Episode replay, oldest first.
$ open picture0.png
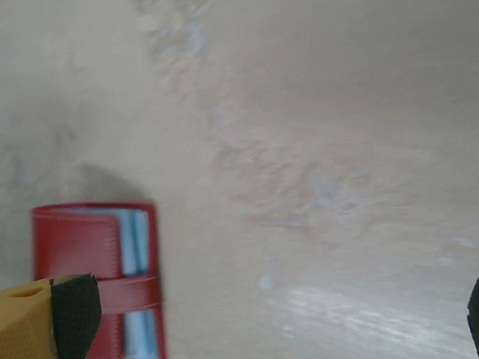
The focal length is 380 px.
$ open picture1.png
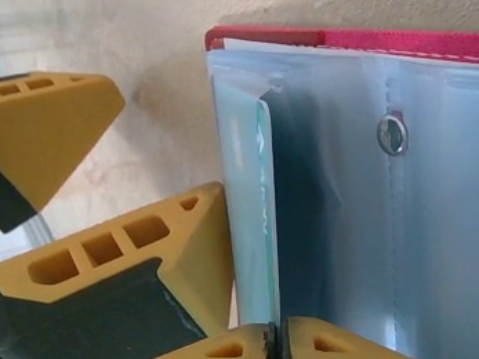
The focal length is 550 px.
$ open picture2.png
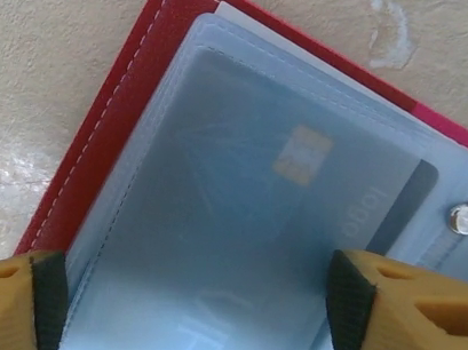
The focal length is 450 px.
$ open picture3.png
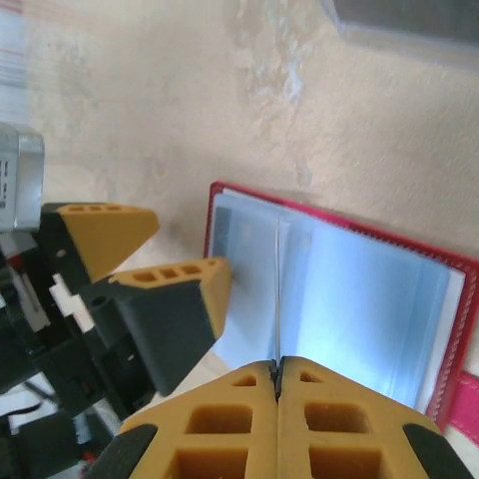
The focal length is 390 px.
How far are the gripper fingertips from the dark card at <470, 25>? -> roughly 0.126 m
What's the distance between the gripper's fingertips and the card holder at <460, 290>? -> roughly 0.079 m
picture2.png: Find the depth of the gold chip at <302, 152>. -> roughly 0.091 m
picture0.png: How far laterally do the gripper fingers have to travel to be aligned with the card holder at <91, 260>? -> left by 0.119 m
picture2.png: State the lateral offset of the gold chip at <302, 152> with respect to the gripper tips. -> right by 0.021 m
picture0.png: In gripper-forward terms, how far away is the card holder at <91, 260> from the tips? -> roughly 0.111 m
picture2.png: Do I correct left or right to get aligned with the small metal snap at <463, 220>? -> right
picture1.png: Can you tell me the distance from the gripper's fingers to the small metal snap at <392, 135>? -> roughly 0.042 m
